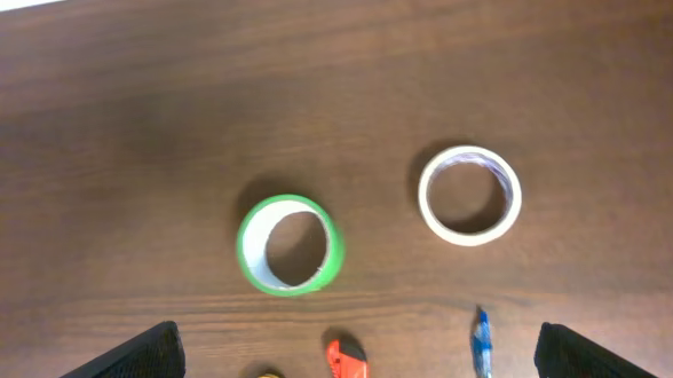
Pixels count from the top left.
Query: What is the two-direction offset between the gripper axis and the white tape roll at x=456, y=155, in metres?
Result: 0.087 m right and 0.033 m down
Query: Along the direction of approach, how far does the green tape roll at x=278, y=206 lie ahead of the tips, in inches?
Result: 9.5 in
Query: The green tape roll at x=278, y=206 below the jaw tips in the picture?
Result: no
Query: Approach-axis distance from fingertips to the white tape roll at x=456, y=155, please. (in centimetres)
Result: 27.2 cm
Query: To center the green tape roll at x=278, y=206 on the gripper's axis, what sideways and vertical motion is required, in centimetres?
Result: 8.0 cm left and 7.4 cm down
